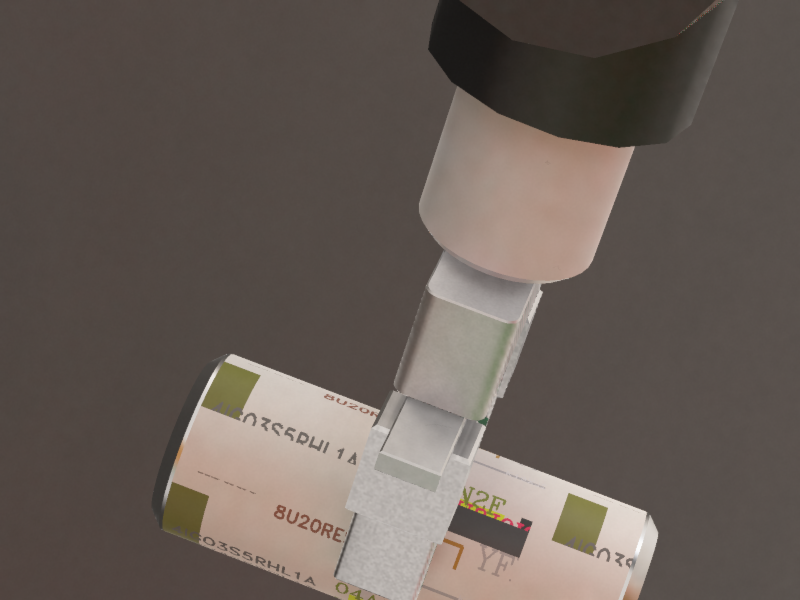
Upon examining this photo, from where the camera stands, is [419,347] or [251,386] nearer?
[419,347]

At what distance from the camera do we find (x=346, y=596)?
0.69 m

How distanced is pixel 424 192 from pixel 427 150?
9.68 inches

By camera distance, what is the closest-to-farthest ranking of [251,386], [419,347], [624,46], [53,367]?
[624,46], [419,347], [251,386], [53,367]

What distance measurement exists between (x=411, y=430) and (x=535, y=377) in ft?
1.25

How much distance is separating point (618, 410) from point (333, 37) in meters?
0.30

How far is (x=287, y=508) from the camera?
672mm

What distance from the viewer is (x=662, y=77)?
23.22 inches

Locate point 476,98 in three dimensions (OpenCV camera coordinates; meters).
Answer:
(0.018, -0.048, 0.597)

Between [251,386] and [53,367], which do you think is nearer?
[251,386]

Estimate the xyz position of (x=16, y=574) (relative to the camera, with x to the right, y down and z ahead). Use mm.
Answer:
(-119, 85, 772)

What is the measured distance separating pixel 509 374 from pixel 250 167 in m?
0.15

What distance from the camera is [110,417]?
2.577ft

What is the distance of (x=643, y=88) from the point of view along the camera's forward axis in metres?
0.59

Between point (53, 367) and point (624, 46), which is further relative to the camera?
point (53, 367)

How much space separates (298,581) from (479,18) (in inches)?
7.16

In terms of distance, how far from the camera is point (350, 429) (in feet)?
2.23

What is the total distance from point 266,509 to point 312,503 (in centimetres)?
1.3

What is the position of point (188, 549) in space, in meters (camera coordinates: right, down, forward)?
(-0.071, 0.084, 0.841)

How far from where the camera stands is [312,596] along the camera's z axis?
0.91 m

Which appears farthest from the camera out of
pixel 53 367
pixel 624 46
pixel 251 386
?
pixel 53 367

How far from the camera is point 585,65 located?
582 mm

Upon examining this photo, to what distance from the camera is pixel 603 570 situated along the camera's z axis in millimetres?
667
